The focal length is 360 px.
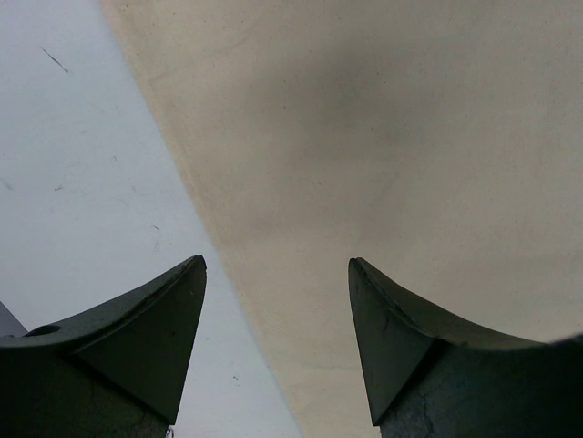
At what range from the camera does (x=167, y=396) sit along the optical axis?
105 mm

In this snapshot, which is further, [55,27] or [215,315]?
[215,315]

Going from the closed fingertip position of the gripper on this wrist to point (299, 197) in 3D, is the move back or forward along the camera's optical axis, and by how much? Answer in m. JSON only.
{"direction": "forward", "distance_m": 0.070}

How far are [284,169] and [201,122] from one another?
5.5cm

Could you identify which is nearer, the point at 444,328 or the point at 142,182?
the point at 444,328

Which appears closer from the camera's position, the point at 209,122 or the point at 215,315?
the point at 209,122

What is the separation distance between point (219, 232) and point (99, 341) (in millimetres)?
176

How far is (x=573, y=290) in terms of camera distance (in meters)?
0.220

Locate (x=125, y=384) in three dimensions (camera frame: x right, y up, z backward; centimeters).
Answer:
(-3.7, -3.6, -7.9)

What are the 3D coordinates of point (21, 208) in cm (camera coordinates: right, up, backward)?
(-20.0, 1.1, -26.4)

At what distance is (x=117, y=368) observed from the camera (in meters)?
0.075

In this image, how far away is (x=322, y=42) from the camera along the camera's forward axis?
0.175 m

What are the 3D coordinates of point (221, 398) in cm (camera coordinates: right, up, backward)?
(-6.6, -16.9, -34.4)

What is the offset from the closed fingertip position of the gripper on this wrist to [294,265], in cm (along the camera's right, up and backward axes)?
(0.8, -1.2, -9.7)

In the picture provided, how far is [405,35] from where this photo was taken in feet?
0.548

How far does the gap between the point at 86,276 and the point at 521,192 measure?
1.027 ft

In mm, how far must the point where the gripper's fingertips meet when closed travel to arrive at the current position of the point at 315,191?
78

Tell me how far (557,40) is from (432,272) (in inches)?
5.39

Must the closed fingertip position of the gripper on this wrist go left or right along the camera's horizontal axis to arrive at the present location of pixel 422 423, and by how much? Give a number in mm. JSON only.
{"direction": "right", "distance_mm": 32}

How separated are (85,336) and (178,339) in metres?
0.048

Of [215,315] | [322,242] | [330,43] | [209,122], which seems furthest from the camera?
[215,315]

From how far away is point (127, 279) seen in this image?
28.2 centimetres

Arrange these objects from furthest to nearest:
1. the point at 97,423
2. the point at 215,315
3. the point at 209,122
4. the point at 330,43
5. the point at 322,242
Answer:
the point at 215,315, the point at 322,242, the point at 209,122, the point at 330,43, the point at 97,423

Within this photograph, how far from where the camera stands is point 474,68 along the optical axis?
0.556 feet

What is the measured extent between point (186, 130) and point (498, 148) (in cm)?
17.3

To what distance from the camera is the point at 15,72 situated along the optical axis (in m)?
0.210

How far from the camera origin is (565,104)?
170mm
